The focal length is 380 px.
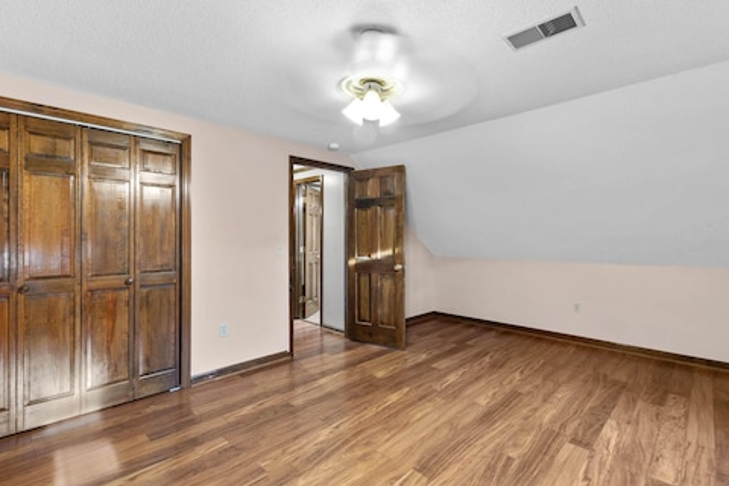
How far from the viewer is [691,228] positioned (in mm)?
3086

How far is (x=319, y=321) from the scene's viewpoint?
5.68m

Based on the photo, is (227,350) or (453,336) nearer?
(227,350)

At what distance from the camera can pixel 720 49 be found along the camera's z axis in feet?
6.08

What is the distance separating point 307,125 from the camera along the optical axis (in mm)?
3399

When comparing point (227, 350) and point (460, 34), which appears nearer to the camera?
point (460, 34)

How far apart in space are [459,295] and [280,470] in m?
3.99

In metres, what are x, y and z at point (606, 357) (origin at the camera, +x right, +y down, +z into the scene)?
(2.61, 1.23, 3.78)

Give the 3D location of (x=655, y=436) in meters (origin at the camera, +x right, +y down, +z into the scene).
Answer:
(1.89, 1.25, 2.24)

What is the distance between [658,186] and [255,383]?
378 centimetres

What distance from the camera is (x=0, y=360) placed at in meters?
2.57

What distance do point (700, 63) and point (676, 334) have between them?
9.35 feet

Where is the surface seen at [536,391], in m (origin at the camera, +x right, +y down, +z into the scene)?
(1.46, 1.25, 3.00)

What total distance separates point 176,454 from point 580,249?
4094 mm

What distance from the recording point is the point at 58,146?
278 centimetres

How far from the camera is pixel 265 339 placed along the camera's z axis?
3820mm

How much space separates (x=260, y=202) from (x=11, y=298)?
187cm

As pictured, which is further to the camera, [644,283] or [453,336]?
[453,336]

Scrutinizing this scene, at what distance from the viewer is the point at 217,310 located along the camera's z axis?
3520mm

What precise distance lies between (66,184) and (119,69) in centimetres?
94

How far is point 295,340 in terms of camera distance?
4.70 metres

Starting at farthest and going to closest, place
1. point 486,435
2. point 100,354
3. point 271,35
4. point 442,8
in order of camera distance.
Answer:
point 100,354 → point 486,435 → point 271,35 → point 442,8

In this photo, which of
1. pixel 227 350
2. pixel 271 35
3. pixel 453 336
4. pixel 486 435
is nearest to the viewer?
pixel 271 35
